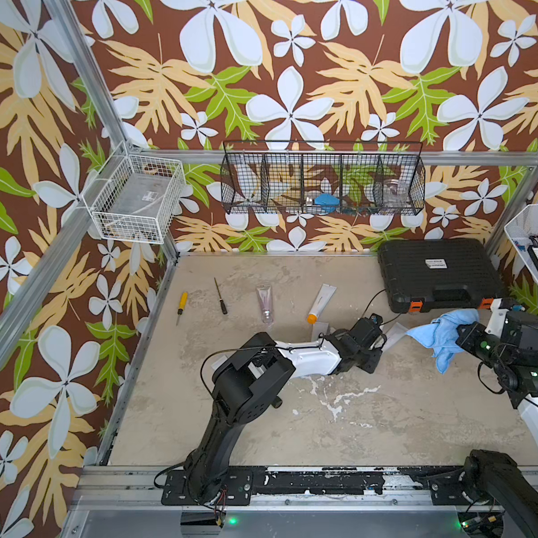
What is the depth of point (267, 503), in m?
0.747
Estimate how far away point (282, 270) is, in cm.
119.0
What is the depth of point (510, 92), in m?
0.838
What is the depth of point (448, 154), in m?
0.956
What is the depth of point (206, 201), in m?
1.094
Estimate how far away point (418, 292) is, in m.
1.023
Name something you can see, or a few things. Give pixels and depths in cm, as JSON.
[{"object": "yellow handle screwdriver", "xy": [184, 297], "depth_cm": 109.5}, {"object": "black wire basket", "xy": [265, 178], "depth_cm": 99.4}, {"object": "blue item in basket", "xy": [327, 201], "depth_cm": 96.3}, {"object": "black plastic tool case", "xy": [424, 274], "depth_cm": 110.2}, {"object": "black base rail", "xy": [446, 485], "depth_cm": 75.7}]
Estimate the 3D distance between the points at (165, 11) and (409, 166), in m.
0.690
